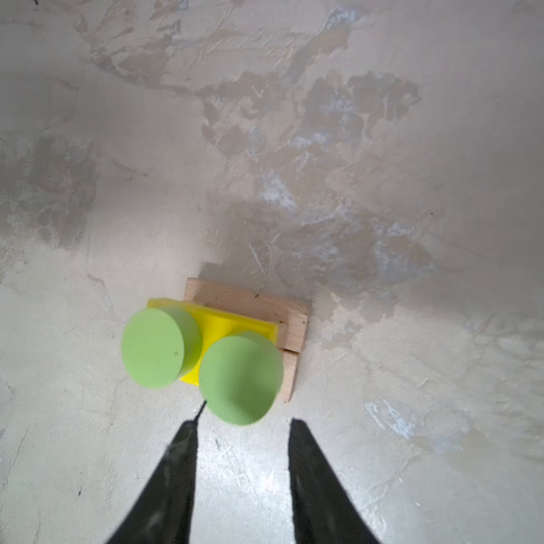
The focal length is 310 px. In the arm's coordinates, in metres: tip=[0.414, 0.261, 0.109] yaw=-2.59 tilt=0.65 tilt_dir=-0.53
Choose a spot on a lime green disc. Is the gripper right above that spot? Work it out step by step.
Lime green disc: pixel (242, 379)
Where the gripper would land: (254, 424)
Gap right in the picture ≈ -0.004 m
Gap up in the picture ≈ 0.015 m
Picture right, in the arm's axes = (cos(yaw), sin(yaw)) = (cos(-2.59), sin(-2.59)) = (-0.852, -0.524)
Picture up, in the arm's axes = (-sin(yaw), cos(yaw)) = (0.524, -0.852)
Move = gap right × picture right + gap up × picture up = -0.004 × (-0.852, -0.524) + 0.015 × (0.524, -0.852) = (0.011, -0.011) m
New position = tip + move = (0.414, 0.261) + (0.011, -0.011) = (0.425, 0.250) m
Length of the move = √(0.011² + (-0.011)²) = 0.016 m
Lined up (within 0.02 m)? 0.016 < 0.02, so yes
